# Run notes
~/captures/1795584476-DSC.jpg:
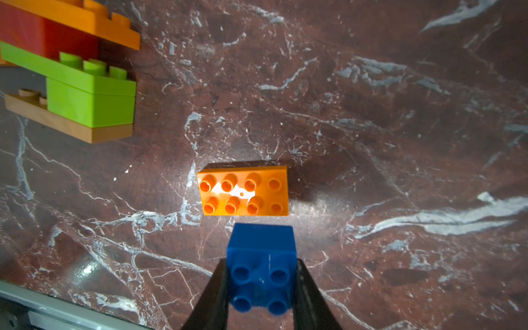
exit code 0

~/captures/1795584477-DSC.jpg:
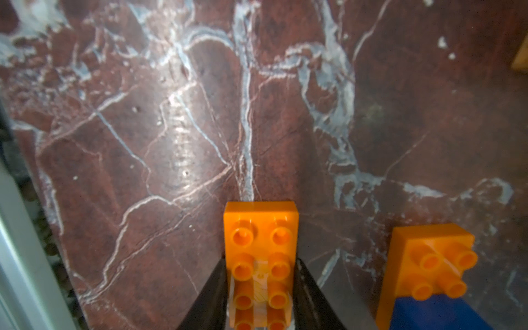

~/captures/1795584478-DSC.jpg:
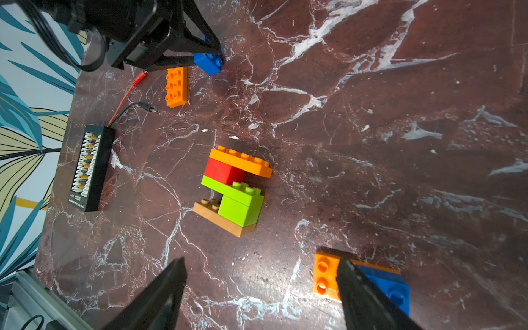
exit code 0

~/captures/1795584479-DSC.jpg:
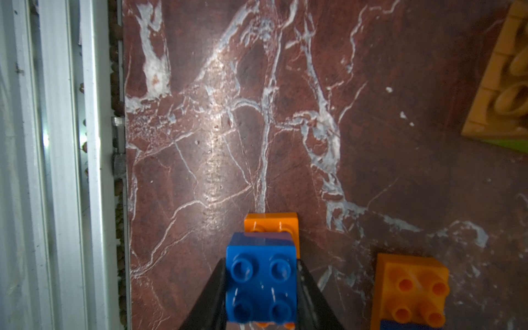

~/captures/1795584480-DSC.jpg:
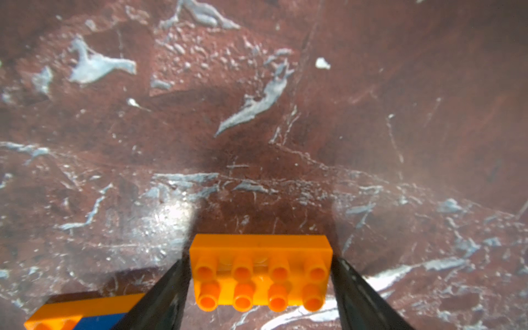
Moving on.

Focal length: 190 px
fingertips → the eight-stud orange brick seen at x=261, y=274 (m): 0.012
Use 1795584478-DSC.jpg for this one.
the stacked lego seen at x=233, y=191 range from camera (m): 0.185
